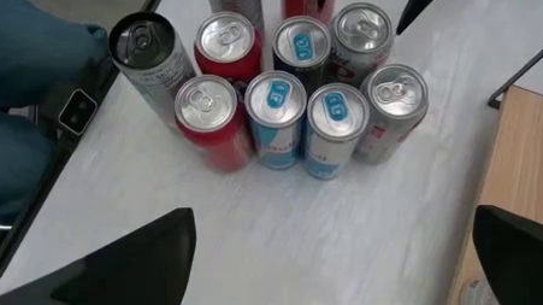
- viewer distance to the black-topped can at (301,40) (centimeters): 34.4
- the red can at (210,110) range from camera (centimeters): 33.6
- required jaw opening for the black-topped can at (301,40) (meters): 0.048
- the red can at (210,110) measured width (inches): 2.2
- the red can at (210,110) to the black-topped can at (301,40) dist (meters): 0.101
